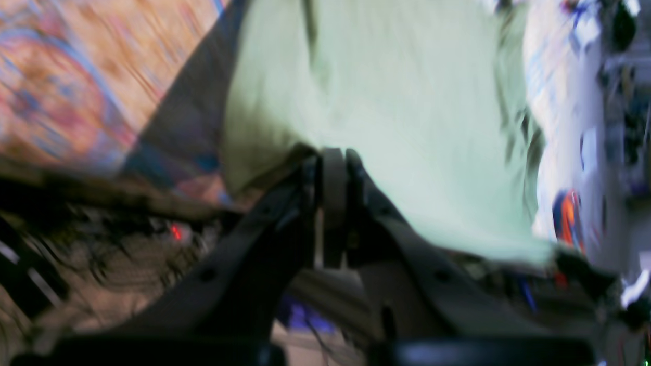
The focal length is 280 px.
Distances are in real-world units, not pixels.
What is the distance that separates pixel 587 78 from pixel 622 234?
679 mm

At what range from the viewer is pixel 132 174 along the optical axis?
20.1cm

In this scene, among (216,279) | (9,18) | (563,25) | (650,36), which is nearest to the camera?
(216,279)

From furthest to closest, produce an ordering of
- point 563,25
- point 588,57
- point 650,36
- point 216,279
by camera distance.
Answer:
point 650,36 > point 588,57 > point 563,25 > point 216,279

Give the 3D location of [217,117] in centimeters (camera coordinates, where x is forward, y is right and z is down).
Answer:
(23.1, -8.7, -5.3)

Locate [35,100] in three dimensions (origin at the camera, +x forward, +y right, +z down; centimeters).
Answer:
(17.2, -17.5, -5.0)

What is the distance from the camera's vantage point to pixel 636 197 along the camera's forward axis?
1142 millimetres

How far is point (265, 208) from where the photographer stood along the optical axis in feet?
0.294

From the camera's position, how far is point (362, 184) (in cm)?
9.9

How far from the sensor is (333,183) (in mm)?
103

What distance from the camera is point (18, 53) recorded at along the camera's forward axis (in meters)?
0.168

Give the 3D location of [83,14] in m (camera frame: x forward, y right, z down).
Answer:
(0.184, -0.156, -0.109)

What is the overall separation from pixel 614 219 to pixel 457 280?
1392 millimetres

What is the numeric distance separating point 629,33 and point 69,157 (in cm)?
158.3

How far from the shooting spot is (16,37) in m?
0.167

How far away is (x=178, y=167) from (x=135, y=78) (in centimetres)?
6.8

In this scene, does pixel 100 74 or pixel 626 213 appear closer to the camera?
pixel 100 74

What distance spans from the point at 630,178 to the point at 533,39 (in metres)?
0.937

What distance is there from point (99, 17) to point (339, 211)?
215 mm

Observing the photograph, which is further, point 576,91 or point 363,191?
point 576,91

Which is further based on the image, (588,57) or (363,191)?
(588,57)

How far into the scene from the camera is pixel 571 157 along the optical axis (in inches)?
29.01

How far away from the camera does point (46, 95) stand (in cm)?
17.5
